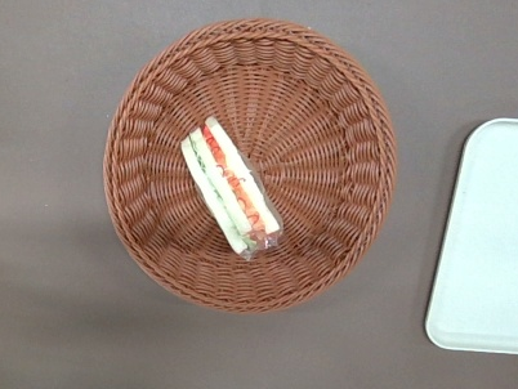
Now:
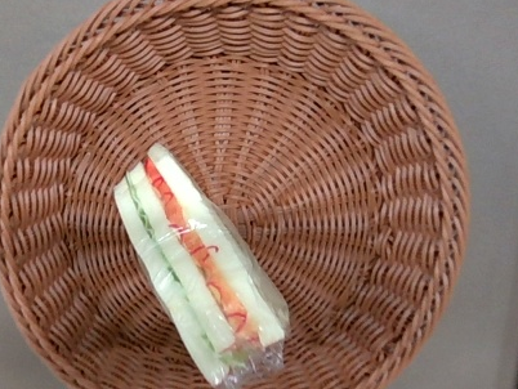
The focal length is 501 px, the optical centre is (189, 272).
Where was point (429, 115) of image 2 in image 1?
[375, 112]
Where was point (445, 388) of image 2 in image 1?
[381, 294]
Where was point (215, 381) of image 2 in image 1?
[238, 252]
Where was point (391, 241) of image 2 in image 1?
[351, 190]
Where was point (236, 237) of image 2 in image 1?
[256, 176]
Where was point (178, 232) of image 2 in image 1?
[221, 169]
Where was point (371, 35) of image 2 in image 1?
[345, 62]
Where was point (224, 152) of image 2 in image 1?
[251, 125]
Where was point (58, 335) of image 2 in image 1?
[137, 233]
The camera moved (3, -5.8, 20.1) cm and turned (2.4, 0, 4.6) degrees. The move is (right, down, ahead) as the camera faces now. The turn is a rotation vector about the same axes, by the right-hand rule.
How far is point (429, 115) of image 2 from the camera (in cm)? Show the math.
Same point in image 1: (375, 112)
Lens distortion: small
Corrected for the turn = (375, 112) rotated by (-2.4, 0, -4.6) degrees = (360, 121)
Shift in x = 360 − 429 = -69 px
Pixels from centre = 360 − 189 = 171 px
Depth = (focal length × move right − pixels from centre × move ahead) ÷ shift = (501 × 3 − 171 × 20.1) ÷ (-69) = (1503 − 3437.1) ÷ (-69) = -1934.1 ÷ (-69) = 28.0 cm
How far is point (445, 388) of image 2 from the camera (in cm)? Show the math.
Same point in image 1: (381, 294)
Lens distortion: small
Corrected for the turn = (381, 294) rotated by (-2.4, 0, -4.6) degrees = (383, 300)
Shift in y = 300 − 388 = -88 px
Pixels from centre = 300 − 272 = 28 px
Depth = (focal length × move down − pixels from centre × move ahead) ÷ shift = (501 × (-5.8) − 28 × 20.1) ÷ (-88) = (-2905.8 − 562.8) ÷ (-88) = -3468.6 ÷ (-88) = 39.4 cm
